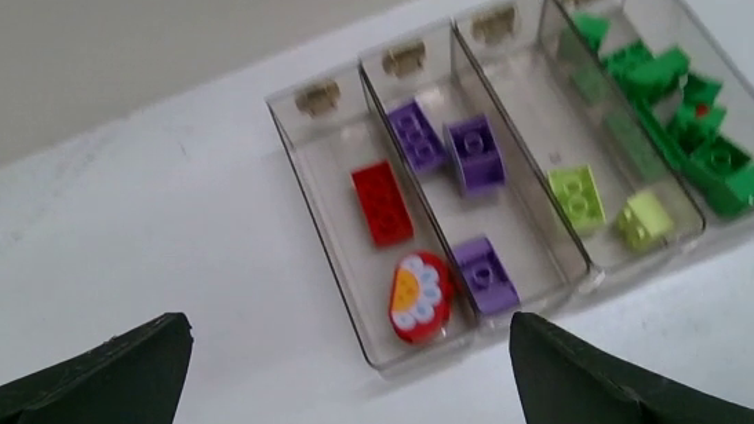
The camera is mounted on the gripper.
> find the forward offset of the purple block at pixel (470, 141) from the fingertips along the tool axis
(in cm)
Around 24.8 cm
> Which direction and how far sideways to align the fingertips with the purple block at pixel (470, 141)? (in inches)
Right 3.4 in
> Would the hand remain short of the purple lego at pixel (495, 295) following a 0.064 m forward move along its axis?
Yes
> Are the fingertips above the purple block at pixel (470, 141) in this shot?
No
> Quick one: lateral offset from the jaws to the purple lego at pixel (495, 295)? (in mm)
Right 99 mm
